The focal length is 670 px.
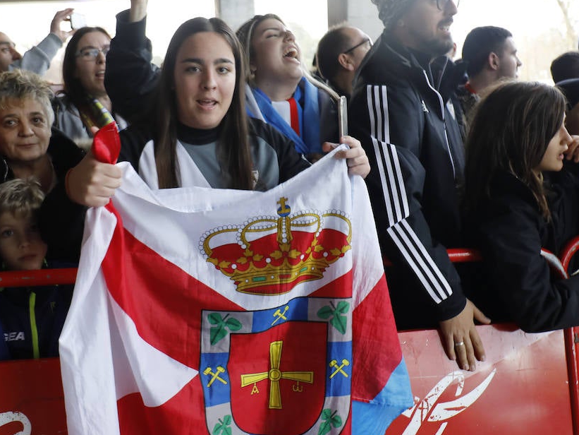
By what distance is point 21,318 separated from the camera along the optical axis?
2338mm

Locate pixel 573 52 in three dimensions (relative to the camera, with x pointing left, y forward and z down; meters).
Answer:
(-1.94, 4.75, -1.12)

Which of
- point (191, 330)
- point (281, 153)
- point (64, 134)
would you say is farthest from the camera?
point (64, 134)

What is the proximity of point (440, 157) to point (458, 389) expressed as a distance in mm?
890

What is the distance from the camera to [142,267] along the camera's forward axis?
2.12 metres

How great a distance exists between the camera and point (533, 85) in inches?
107

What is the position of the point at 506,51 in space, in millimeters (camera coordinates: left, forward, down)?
(-1391, 4439, -1061)

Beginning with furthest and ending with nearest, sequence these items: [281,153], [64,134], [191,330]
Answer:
[64,134], [281,153], [191,330]

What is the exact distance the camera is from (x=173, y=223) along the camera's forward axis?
7.01 ft

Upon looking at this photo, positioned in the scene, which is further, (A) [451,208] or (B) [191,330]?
(A) [451,208]

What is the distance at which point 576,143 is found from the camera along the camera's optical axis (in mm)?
2867

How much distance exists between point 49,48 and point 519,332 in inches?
146

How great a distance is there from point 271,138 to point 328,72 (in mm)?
2089

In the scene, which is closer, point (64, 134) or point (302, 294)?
point (302, 294)

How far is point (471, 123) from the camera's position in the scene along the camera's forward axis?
9.26 feet

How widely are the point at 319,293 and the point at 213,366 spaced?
42 cm

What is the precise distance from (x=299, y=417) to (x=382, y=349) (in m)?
0.36

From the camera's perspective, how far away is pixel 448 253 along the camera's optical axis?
261cm

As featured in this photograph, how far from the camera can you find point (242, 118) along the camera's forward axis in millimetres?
2450

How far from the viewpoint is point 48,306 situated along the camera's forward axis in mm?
2367

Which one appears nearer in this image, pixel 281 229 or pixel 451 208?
pixel 281 229

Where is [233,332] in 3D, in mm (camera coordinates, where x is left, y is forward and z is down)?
(184, 2180, 373)

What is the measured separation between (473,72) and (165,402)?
3280 millimetres
